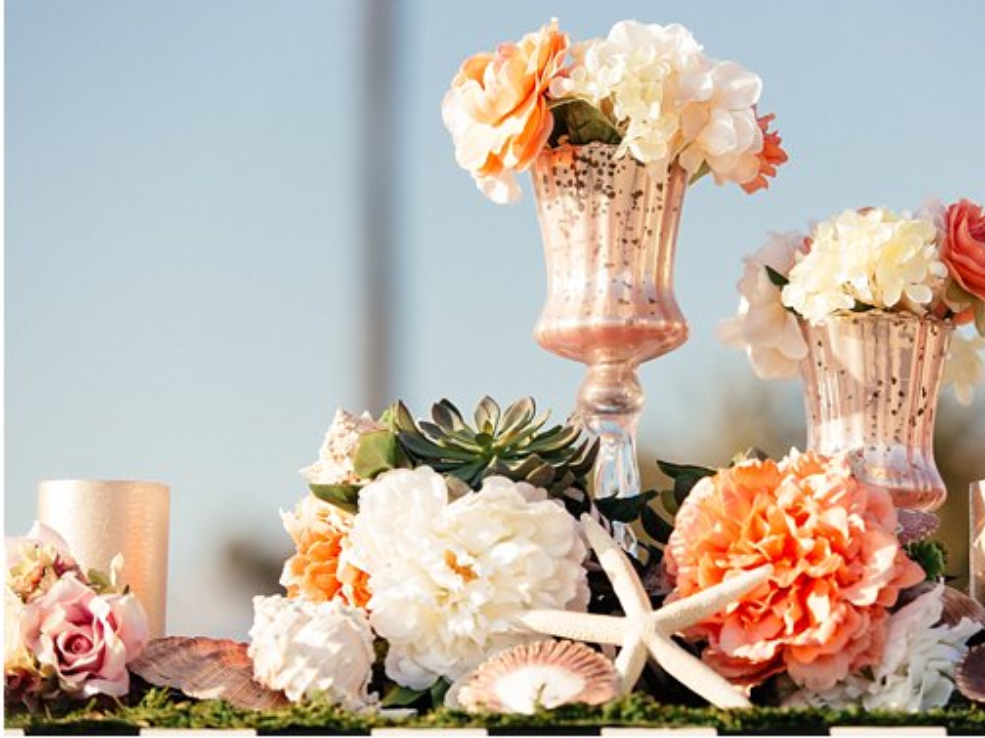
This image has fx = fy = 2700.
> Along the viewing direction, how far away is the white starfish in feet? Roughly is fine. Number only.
5
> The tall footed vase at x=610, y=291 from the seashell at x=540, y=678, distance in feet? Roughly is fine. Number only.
1
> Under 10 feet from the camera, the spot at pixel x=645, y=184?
Yes
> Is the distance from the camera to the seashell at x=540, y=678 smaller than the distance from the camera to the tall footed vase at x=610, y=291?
Yes
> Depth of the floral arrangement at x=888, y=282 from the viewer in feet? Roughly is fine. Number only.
5
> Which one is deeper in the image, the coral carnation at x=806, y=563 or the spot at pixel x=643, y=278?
spot at pixel x=643, y=278
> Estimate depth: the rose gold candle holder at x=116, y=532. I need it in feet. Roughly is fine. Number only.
5
